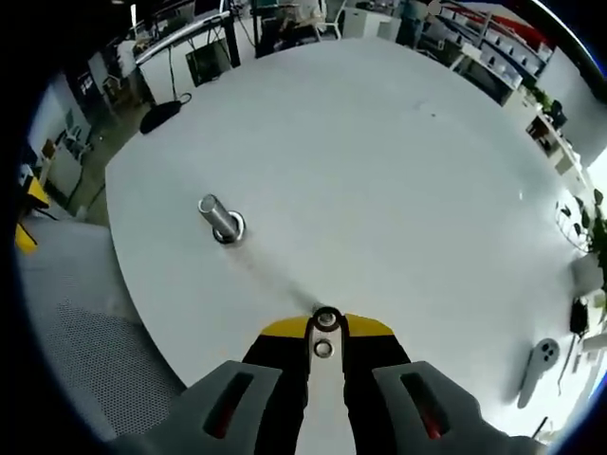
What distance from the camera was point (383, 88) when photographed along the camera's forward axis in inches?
13.43

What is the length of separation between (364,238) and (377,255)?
0.022 metres

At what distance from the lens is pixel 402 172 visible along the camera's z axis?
0.805ft

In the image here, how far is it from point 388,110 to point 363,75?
0.160 metres

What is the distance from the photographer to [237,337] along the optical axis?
0.532ft

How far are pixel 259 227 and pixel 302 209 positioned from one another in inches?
1.96

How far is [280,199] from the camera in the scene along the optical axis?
221 millimetres

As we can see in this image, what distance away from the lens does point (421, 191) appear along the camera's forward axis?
0.236 metres

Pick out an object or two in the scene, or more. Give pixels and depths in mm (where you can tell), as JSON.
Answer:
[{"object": "stud", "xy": [220, 219], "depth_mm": 157}, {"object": "small steel washer", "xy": [326, 318], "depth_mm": 117}, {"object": "white controller", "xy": [537, 364]}]

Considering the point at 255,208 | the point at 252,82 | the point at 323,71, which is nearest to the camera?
the point at 255,208

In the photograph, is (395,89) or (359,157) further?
(395,89)

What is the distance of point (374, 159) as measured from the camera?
9.88 inches

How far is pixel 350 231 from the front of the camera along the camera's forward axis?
0.209 metres

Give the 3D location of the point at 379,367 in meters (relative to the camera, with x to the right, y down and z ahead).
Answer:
(0.024, 0.055, 0.063)

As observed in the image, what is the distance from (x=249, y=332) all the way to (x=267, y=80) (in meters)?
0.458

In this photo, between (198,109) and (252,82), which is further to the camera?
(252,82)

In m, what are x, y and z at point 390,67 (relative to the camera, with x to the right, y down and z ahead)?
(0.206, -0.457, 0.407)

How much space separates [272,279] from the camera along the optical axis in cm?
18.7
